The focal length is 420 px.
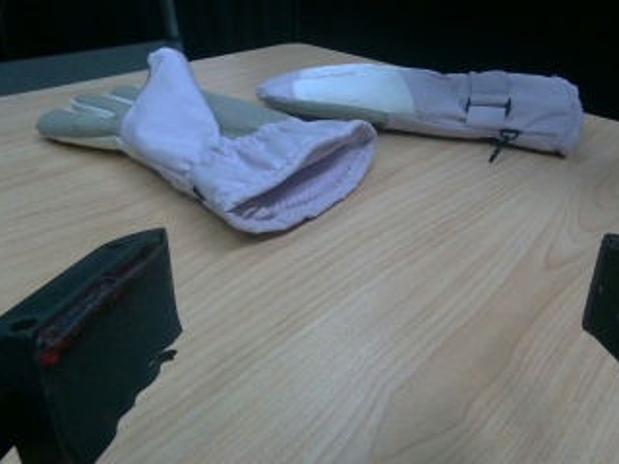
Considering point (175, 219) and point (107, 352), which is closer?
point (107, 352)

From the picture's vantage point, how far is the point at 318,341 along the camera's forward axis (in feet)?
0.541

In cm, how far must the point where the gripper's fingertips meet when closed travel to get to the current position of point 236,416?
7.3

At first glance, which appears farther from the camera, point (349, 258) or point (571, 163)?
point (571, 163)

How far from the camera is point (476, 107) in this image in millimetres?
300

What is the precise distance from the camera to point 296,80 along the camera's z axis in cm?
33.2

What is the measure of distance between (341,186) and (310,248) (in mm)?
55

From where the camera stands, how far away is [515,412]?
0.136m

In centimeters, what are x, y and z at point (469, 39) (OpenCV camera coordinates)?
(20.3, -24.5, 51.7)

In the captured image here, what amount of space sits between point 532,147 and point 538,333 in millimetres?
185

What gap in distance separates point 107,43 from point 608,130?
1575 mm

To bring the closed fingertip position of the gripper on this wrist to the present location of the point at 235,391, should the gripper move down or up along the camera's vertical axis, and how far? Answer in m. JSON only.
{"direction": "down", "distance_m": 0.048}

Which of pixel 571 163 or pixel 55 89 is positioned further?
pixel 55 89

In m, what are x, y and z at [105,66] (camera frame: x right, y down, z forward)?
(-0.676, -0.551, 1.444)

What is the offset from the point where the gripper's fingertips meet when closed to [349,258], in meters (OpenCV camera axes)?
(0.002, 0.005, 0.094)

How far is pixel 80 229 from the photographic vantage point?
0.765 ft

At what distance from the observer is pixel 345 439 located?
13.2cm

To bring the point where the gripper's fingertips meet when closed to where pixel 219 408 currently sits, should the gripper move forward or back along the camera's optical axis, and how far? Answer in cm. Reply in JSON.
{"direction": "forward", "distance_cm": 3.0}

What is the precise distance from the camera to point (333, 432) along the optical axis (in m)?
0.134

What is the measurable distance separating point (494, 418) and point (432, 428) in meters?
0.022

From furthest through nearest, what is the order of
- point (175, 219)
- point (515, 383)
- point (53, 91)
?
point (53, 91)
point (175, 219)
point (515, 383)

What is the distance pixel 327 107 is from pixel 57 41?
1.425 m

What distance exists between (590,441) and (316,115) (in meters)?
0.270

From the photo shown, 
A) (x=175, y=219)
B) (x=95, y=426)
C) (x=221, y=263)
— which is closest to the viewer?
(x=95, y=426)

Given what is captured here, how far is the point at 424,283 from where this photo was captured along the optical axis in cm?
19.0

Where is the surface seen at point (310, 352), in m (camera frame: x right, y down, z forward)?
(0.001, 0.046, 0.160)

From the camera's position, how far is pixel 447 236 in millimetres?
219
